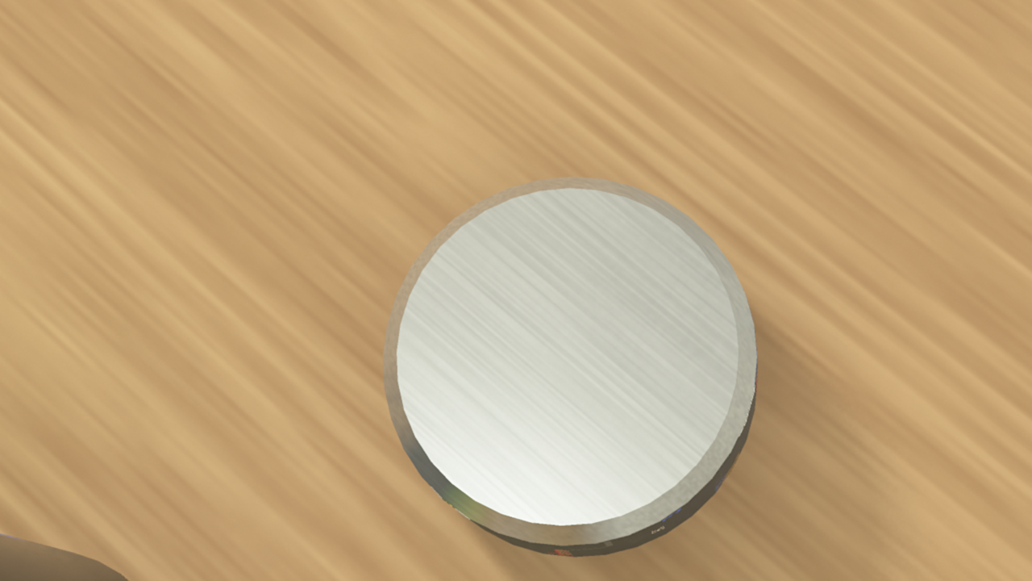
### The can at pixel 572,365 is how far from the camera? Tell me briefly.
Around 40.2cm.

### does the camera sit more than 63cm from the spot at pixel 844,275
No.

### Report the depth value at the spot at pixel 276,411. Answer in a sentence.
It's about 44.5cm away.

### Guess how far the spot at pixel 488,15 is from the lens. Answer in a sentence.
It's roughly 46.2cm from the lens.

